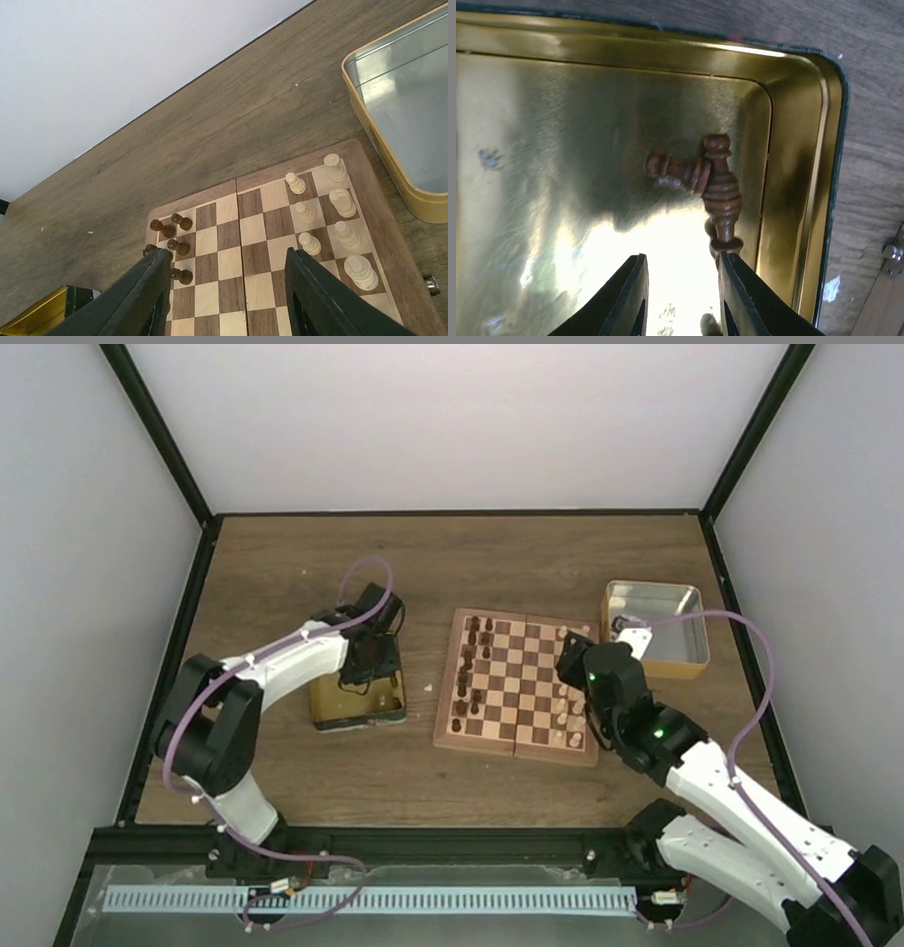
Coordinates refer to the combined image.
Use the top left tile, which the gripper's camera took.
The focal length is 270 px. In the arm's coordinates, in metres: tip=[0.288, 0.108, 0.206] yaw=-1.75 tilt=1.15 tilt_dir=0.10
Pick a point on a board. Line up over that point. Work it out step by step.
Board: at (252, 226)
Spot straight below the gripper: (347, 324)
Error right in the image ~ -0.070 m
Error up in the image ~ 0.092 m
Image right, in the arm's axes = (cos(yaw), sin(yaw)) = (cos(-1.75), sin(-1.75)) = (-0.178, -0.984)
Image up, in the arm's axes = (-sin(yaw), cos(yaw)) = (0.984, -0.178)
Move = error right * image right + error up * image up = -0.070 * (-0.178, -0.984) + 0.092 * (0.984, -0.178) = (0.103, 0.053) m
Goal = tip + move = (0.288, 0.108) + (0.103, 0.053) = (0.391, 0.161) m
Distance to move = sqrt(0.103**2 + 0.053**2) = 0.116 m
Lined up already (within 0.02 m)? 0.116 >= 0.02, so no
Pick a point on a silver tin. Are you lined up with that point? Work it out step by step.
Silver tin: at (413, 119)
Spot straight below the gripper: (347, 324)
Error right in the image ~ 0.112 m
Error up in the image ~ 0.181 m
Image right, in the arm's axes = (cos(yaw), sin(yaw)) = (cos(-1.75), sin(-1.75)) = (-0.178, -0.984)
Image up, in the arm's axes = (-sin(yaw), cos(yaw)) = (0.984, -0.178)
Move = error right * image right + error up * image up = 0.112 * (-0.178, -0.984) + 0.181 * (0.984, -0.178) = (0.158, -0.142) m
Goal = tip + move = (0.288, 0.108) + (0.158, -0.142) = (0.446, -0.034) m
Distance to move = sqrt(0.158**2 + (-0.142)**2) = 0.212 m
Lined up (within 0.02 m)? 0.212 >= 0.02, so no
